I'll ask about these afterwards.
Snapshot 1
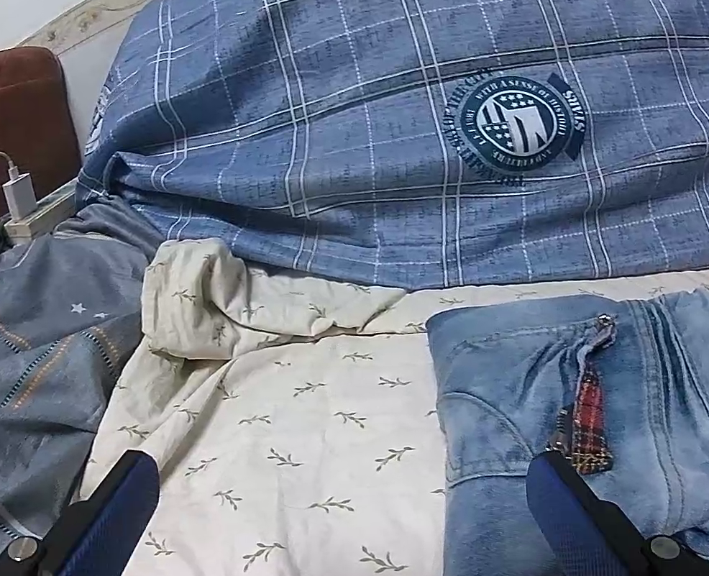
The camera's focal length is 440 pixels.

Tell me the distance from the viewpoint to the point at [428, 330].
Depth: 32.1 centimeters.
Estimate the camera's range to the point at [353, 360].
I'd estimate 36.7 centimeters.
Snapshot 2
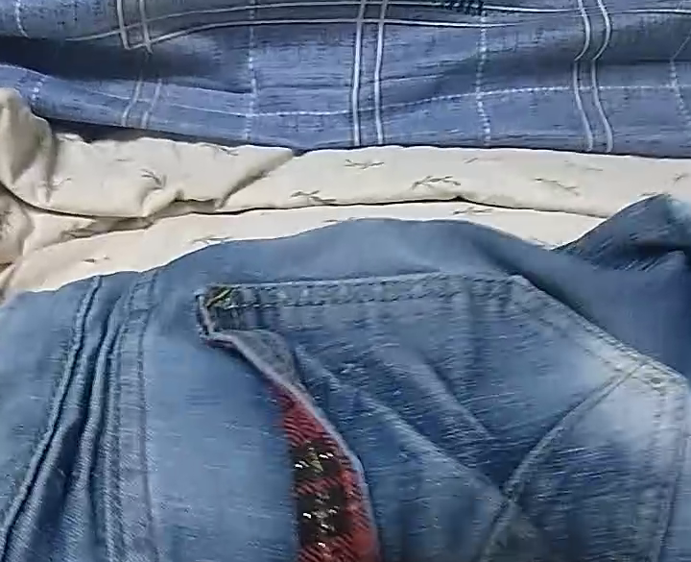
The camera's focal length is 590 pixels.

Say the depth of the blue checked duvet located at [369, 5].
The depth is 37.2 centimeters.
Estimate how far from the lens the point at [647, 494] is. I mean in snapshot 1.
Roughly 13.7 centimeters.
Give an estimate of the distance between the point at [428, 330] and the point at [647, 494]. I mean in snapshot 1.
Looks like 20.2 centimeters.
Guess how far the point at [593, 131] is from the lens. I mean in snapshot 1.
It's about 40.9 centimeters away.
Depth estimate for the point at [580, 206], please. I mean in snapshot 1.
40.2 centimeters or so.
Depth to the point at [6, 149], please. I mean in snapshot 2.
I'd estimate 30.4 centimeters.
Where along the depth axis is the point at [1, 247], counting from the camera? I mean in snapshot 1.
That's 43.6 centimeters.
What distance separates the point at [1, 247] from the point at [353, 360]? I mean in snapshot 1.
I'd say 47.6 centimeters.
